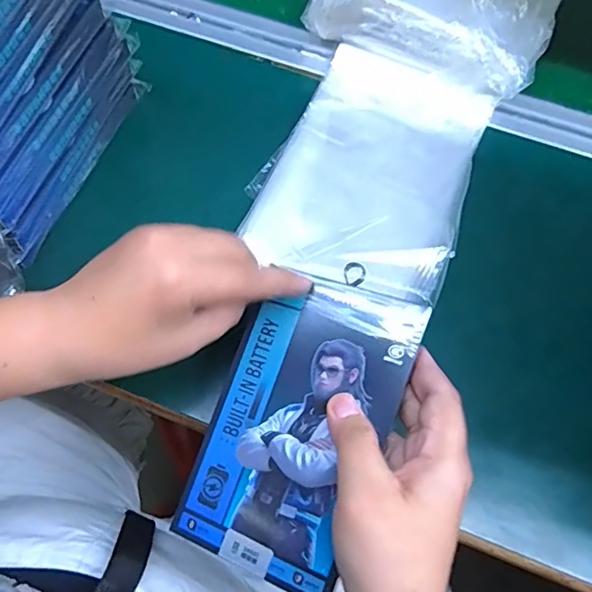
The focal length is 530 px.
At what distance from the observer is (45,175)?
1.132 ft

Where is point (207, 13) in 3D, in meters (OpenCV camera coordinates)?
(-0.080, -0.244, 0.479)

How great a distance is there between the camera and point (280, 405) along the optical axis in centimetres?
28.9

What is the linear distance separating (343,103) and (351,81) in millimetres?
23

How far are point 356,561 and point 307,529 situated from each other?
0.044 meters

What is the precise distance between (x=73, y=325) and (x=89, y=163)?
0.183 m

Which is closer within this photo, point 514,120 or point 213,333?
point 213,333

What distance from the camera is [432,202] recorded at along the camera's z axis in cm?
38.0

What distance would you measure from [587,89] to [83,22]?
1.256 ft

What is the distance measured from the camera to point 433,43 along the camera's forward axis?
0.416 m

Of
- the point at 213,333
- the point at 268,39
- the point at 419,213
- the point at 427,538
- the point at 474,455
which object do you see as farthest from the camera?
the point at 268,39

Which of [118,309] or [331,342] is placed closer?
[118,309]

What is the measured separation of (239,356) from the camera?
0.995 feet

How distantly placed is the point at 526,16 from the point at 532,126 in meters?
0.081

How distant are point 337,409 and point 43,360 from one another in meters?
0.150

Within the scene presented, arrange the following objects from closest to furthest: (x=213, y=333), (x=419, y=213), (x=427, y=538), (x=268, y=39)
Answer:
(x=427, y=538), (x=213, y=333), (x=419, y=213), (x=268, y=39)

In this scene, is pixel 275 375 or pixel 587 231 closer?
pixel 275 375

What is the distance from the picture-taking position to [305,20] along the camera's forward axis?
43.9cm

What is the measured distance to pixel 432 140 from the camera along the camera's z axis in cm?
40.4

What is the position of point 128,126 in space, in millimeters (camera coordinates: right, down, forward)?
(-131, -130, 412)

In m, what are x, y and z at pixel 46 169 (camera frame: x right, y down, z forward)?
(-0.167, -0.083, 0.345)

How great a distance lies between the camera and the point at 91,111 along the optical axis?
0.372 metres

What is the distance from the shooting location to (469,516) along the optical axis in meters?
0.312
